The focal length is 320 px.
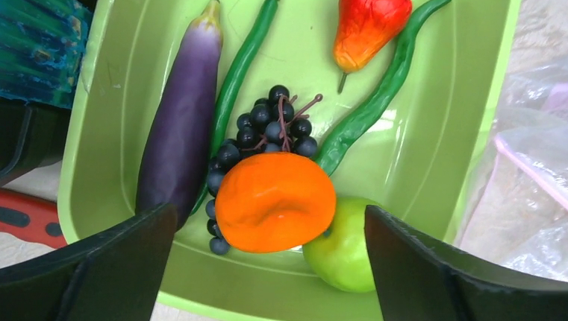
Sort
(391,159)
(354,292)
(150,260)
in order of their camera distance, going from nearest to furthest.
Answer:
(150,260) → (354,292) → (391,159)

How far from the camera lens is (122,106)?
248mm

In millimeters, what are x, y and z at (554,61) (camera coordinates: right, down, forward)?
(276, -101, 324)

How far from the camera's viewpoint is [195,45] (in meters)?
0.258

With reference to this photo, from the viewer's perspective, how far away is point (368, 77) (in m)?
0.303

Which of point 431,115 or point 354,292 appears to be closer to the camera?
point 354,292

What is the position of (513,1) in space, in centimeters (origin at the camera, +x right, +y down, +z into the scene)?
(16.8, -11.7, 23.1)

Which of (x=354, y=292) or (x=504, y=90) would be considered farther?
(x=504, y=90)

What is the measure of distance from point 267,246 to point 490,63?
0.213m

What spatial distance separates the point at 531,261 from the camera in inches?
13.07

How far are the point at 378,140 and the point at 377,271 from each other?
0.655 feet

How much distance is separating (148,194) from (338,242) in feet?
0.495

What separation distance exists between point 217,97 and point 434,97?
0.196 metres

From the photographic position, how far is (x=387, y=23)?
25.3 cm

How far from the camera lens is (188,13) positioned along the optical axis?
28.1 cm

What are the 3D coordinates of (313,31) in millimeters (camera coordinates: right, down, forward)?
(27, -119, 295)

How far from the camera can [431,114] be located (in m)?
0.288

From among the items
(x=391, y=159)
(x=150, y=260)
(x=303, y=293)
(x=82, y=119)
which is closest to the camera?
(x=150, y=260)

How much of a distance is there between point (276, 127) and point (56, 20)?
0.503 ft

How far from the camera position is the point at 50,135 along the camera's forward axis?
201 mm

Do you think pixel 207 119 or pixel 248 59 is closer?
pixel 207 119

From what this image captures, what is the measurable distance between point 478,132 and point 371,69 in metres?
0.112

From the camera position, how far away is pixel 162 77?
0.277 metres
